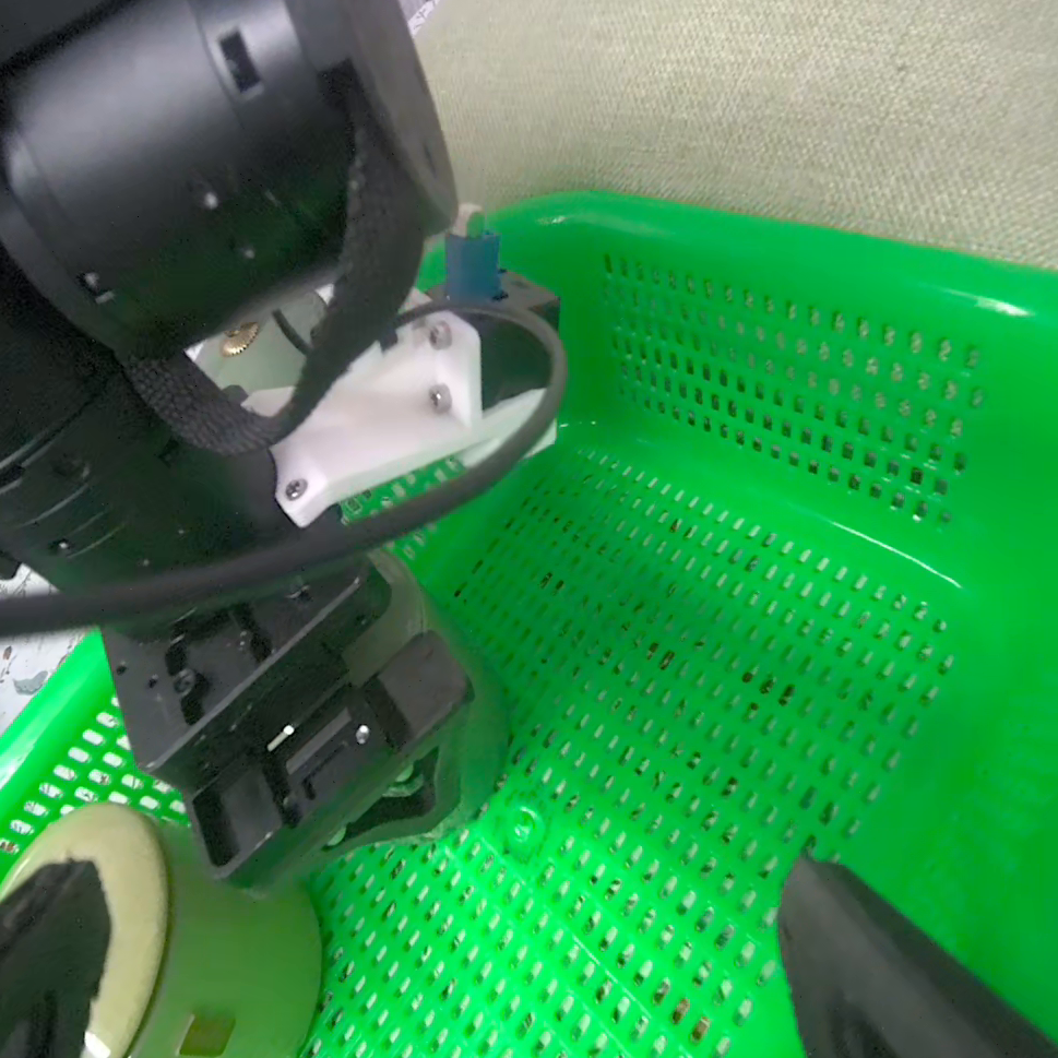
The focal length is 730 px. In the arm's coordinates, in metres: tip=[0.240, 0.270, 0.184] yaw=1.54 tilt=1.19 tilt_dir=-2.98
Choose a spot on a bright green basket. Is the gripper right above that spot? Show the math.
Bright green basket: at (882, 594)
Where the gripper would land: (697, 1035)
Offset right in the image ≈ 0.088 m
Offset up in the image ≈ 0.117 m
Image right, in the arm's axes = (cos(yaw), sin(yaw)) = (cos(1.54), sin(1.54)) = (0.031, 1.000)
Image up, in the arm's axes = (-sin(yaw), cos(yaw)) = (-1.000, 0.031)
Move = offset right · image right + offset up · image up = 0.088 · (0.031, 1.000) + 0.117 · (-1.000, 0.031) = (-0.114, 0.092) m
Goal = tip + move = (0.240, 0.270) + (-0.114, 0.092) = (0.126, 0.362) m
Length of the move = √((-0.114)² + 0.092²) = 0.146 m
Lined up (within 0.02 m)? 0.146 ≥ 0.02, so no
